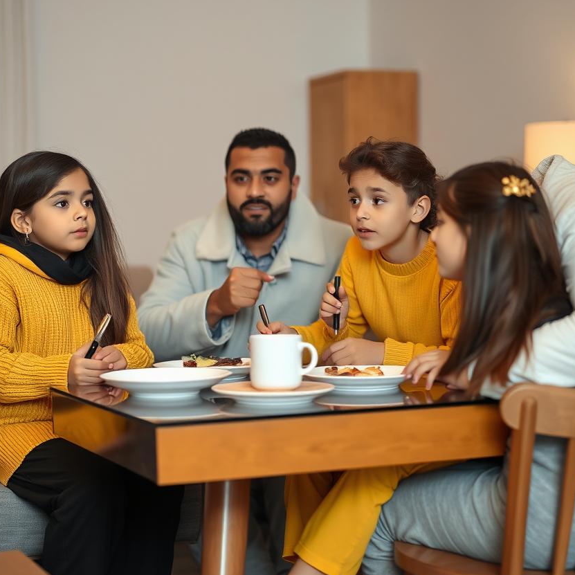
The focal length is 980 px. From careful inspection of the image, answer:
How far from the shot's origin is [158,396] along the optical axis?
60.6 inches

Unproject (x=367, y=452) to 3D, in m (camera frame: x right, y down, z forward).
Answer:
(0.11, 0.24, 1.40)

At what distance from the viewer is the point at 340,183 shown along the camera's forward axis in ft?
14.0

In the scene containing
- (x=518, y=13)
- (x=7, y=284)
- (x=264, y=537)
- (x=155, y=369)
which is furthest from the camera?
(x=518, y=13)

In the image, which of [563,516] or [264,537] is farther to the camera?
[264,537]

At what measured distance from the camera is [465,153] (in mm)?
4006

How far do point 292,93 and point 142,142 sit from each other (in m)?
0.77

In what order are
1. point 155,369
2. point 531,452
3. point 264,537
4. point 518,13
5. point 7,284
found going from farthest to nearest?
point 518,13, point 264,537, point 7,284, point 155,369, point 531,452

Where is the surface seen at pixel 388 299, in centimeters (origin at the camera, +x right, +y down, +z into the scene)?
(24, 3, 232)

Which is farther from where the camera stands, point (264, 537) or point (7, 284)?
point (264, 537)

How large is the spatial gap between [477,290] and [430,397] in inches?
7.2

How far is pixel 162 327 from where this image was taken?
276cm

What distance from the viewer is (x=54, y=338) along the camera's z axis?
7.05 ft

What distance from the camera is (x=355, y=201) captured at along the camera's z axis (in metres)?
2.26

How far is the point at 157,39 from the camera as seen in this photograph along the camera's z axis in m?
4.23

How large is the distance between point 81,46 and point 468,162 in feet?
5.53

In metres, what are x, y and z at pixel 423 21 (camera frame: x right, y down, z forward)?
(0.60, -1.16, 4.24)

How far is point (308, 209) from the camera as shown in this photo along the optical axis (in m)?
2.99

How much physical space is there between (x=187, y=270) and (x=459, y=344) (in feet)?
5.04

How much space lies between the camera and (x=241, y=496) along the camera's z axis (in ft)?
5.61

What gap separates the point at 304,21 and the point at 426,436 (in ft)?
11.2

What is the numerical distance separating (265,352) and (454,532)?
43 centimetres

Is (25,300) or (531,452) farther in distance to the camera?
(25,300)
